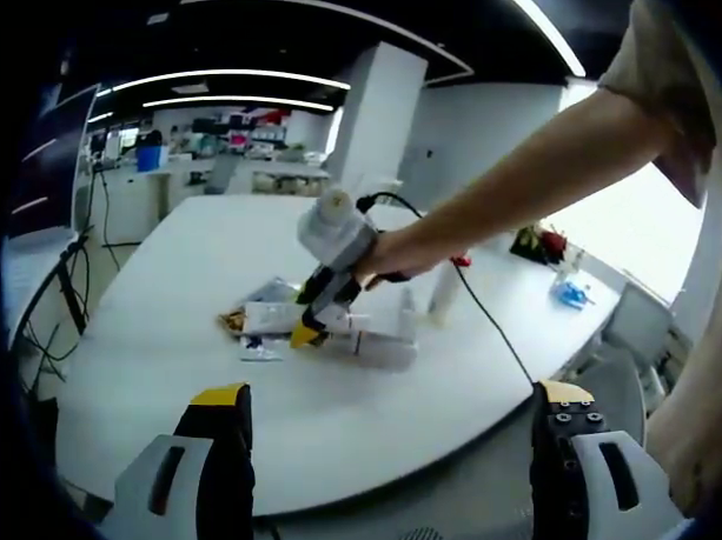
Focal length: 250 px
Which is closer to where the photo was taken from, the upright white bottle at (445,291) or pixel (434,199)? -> The upright white bottle at (445,291).
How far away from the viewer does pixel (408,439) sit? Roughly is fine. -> ~218 millimetres.
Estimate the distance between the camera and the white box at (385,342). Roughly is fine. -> ~320 millimetres.
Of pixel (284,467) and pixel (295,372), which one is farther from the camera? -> Pixel (295,372).
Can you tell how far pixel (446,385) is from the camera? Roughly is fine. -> ~297 millimetres.
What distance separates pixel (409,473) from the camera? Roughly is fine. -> ~179 millimetres.
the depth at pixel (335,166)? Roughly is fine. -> ~2907 millimetres.
